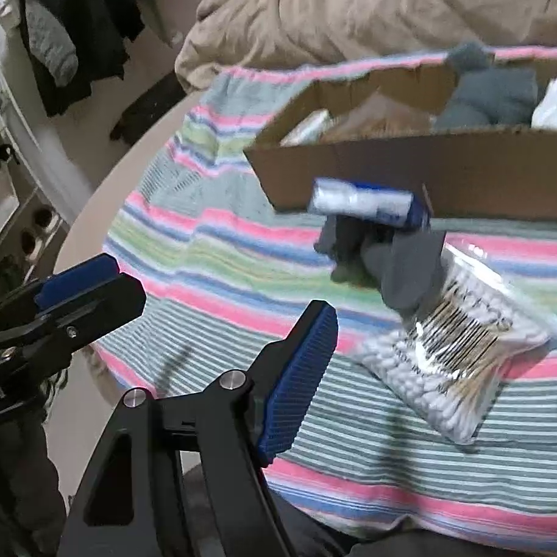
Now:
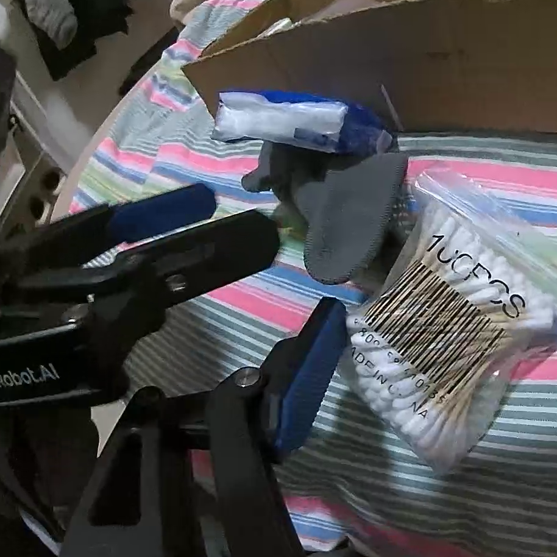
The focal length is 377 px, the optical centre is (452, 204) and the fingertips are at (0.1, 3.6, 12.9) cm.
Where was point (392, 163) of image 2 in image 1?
[436, 236]
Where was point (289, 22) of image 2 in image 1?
[328, 116]
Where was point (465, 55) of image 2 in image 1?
[485, 169]
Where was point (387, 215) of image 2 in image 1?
[434, 267]
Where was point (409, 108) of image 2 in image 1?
[439, 200]
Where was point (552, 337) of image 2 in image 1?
[529, 345]
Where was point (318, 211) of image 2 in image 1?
[388, 264]
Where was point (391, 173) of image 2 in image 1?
[437, 242]
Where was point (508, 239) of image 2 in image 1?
[503, 287]
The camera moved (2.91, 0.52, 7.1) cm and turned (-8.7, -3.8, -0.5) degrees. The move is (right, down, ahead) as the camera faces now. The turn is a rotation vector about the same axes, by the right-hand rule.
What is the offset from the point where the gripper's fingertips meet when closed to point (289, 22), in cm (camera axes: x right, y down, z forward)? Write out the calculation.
Same point in image 1: (328, 116)
Lens distortion: too large to triangulate
Estimated depth: about 22.6 cm
Right of the camera: about -11.6 cm
Down from the camera: about -12.9 cm
From the fingertips = (right, down, depth) - fingertips = (-11.6, -12.9, 22.6) - (0.1, 3.6, 12.9) = (-11.7, -16.5, 9.7) cm
Between the fingers? no
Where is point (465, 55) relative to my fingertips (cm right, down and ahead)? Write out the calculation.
Same point in image 1: (485, 169)
Lens distortion: too large to triangulate
Estimated depth: about 14.2 cm
Right of the camera: about 0.5 cm
Down from the camera: about -5.9 cm
From the fingertips = (right, down, depth) - fingertips = (0.5, -5.9, 14.2) - (0.1, 3.6, 12.9) = (0.4, -9.5, 1.3) cm
Between the fingers? no
